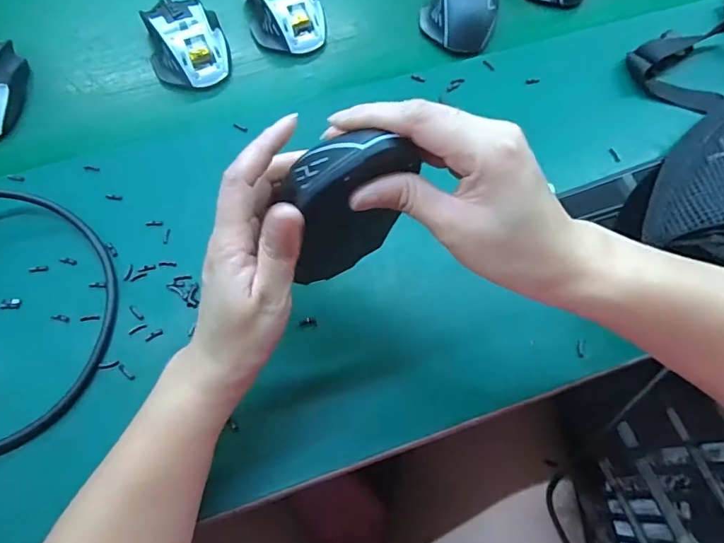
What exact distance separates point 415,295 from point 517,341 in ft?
0.258

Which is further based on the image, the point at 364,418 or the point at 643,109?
the point at 643,109

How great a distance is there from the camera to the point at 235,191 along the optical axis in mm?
241

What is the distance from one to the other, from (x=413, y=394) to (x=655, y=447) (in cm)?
21.5

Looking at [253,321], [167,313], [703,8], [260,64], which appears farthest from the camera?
[703,8]

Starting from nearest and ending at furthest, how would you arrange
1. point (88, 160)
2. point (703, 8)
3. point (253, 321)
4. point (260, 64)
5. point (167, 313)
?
point (253, 321), point (167, 313), point (88, 160), point (260, 64), point (703, 8)

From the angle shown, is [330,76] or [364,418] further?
[330,76]

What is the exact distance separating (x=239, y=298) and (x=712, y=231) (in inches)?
12.05

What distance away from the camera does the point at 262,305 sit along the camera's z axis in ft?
0.805

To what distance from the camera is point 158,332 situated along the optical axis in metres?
0.348

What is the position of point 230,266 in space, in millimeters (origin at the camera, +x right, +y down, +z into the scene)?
(-67, -3, 243)

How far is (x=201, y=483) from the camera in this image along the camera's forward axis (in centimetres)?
28.5

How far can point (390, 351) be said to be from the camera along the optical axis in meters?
0.380

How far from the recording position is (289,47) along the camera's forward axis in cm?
46.2

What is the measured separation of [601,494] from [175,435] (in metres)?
0.446

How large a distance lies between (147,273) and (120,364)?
69mm

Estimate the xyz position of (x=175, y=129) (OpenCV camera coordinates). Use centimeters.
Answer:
(-16.9, -12.9, 42.0)

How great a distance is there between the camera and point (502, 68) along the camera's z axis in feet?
1.573

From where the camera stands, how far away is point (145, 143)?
1.341ft

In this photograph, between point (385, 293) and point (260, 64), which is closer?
point (385, 293)

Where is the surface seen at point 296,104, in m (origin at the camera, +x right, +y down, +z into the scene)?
(-0.063, -0.156, 0.446)

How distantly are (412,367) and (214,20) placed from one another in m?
0.368

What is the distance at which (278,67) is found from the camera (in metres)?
0.470
